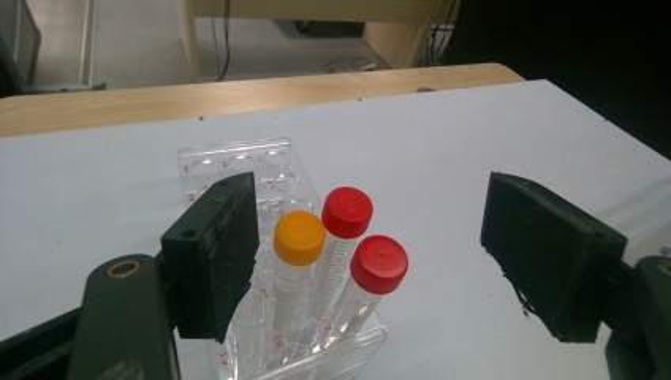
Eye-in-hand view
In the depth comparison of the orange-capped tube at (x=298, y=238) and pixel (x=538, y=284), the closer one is pixel (x=538, y=284).
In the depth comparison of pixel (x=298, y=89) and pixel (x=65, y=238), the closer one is pixel (x=65, y=238).
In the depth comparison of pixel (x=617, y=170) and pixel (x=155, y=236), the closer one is pixel (x=155, y=236).
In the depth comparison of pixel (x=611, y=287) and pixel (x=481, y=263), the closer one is pixel (x=611, y=287).
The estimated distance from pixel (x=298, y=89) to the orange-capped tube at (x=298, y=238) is 382 mm.
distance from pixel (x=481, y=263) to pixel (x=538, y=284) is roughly 238 mm
